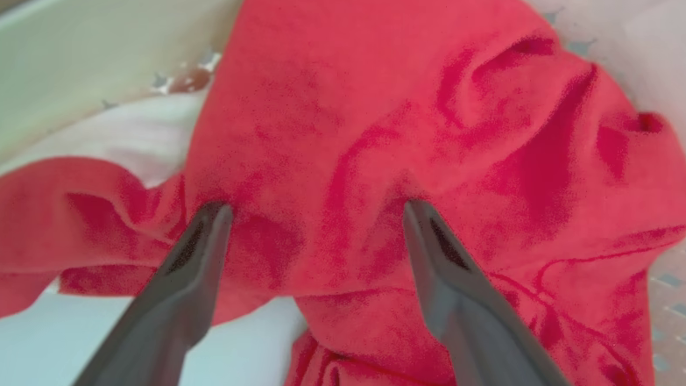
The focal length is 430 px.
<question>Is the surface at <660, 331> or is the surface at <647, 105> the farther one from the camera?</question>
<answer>The surface at <660, 331></answer>
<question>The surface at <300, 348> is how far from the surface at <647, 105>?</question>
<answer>Approx. 12.6 centimetres</answer>
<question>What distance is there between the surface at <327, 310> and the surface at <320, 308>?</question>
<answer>Approx. 0.2 centimetres</answer>
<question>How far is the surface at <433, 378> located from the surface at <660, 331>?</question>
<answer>Approx. 8.8 centimetres</answer>
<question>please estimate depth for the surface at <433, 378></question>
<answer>Approx. 13.5 centimetres</answer>
